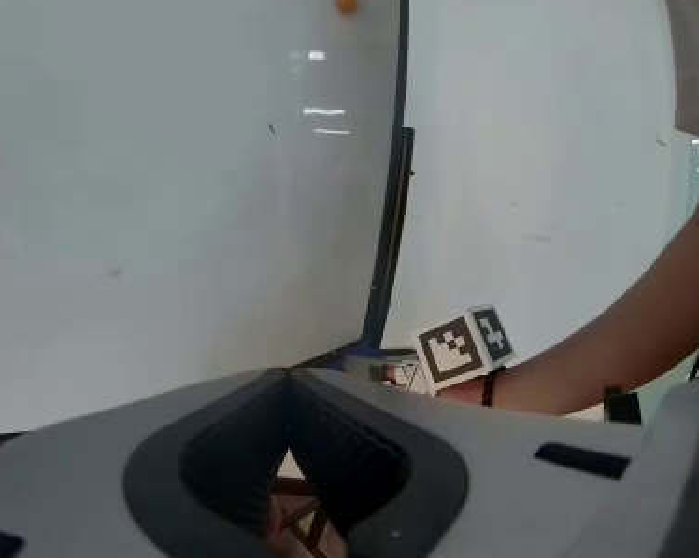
Q: Of point column 148, row 349 and the whiteboard located at column 75, row 124, is the latter farther from the camera?
A: No.
Q: Between point column 77, row 176 and the whiteboard located at column 75, row 124, how far is it?
A: Around 0.04 m.
Q: How much distance separates the camera from point column 316, row 306?
A: Around 0.34 m.
Q: Give me the direct distance from point column 148, row 349 to point column 337, row 79.
A: Around 0.33 m.
Q: depth check: point column 77, row 176 beyond point column 339, row 75?
A: No.
Q: Depth to point column 165, row 381, please.
A: Around 0.23 m.
Q: At what distance from the camera does point column 337, row 79 appear?
A: Around 0.26 m.
Q: Straight-line distance, point column 339, row 75 to point column 165, row 381?
A: Around 0.36 m.
